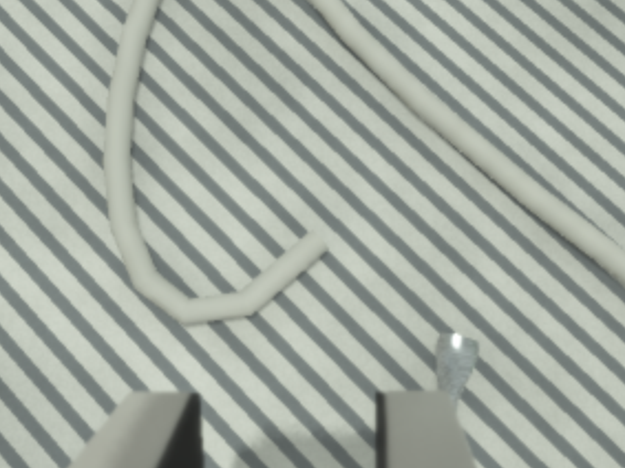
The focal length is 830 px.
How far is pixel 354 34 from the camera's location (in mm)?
230

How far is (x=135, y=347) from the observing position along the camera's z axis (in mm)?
212

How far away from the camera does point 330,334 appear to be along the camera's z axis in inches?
8.33

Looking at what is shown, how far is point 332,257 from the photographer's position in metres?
0.218
